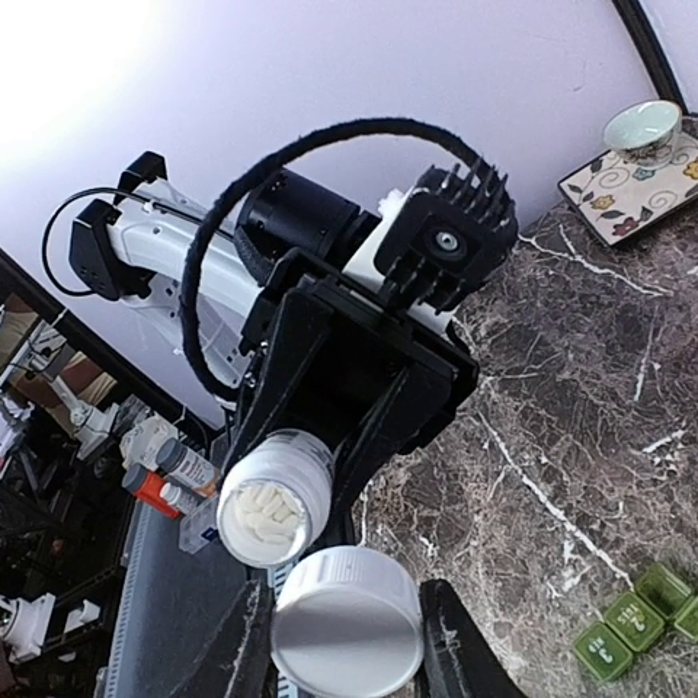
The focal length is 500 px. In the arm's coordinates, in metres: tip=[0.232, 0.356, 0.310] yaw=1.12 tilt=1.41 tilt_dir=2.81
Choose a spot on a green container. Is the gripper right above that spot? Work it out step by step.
Green container: at (601, 650)
Where the gripper would land: (345, 603)
Gap right in the picture ≈ 0.003 m
Gap up in the picture ≈ 0.046 m, ignoring height (the point only appears below the landing spot because of the viewpoint)
Picture right, in the arm's axes = (cos(yaw), sin(yaw)) = (cos(1.12), sin(1.12)) = (0.436, 0.900)
Picture up, in the arm's axes = (-sin(yaw), cos(yaw)) = (-0.900, 0.436)
Move = gap right * picture right + gap up * picture up = 0.003 * (0.436, 0.900) + 0.046 * (-0.900, 0.436) = (-0.040, 0.023) m
New position = tip + move = (0.232, 0.356) + (-0.040, 0.023) = (0.192, 0.379) m
Length of the move = sqrt((-0.040)^2 + 0.023^2) = 0.046 m
Lined up (within 0.02 m)? 0.046 >= 0.02, so no
